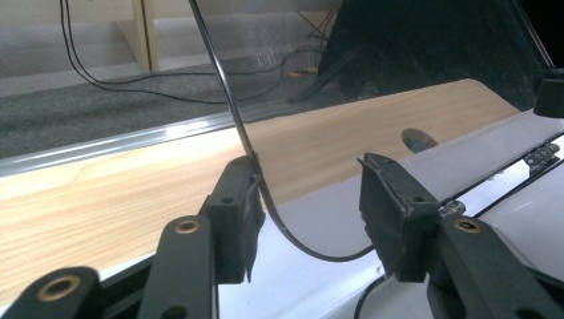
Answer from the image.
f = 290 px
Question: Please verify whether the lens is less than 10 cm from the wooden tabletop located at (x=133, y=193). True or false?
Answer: False.

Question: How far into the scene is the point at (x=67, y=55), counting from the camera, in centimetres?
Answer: Around 122.9 cm.

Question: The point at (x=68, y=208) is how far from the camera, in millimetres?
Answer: Around 196 mm.

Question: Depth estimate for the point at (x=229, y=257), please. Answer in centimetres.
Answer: Around 7.3 cm.

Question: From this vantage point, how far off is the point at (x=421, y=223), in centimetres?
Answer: Around 7.1 cm.

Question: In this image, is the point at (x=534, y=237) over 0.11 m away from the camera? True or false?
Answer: True.

